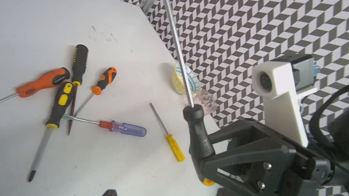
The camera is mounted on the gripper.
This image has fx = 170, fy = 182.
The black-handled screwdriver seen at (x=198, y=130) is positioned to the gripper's right.
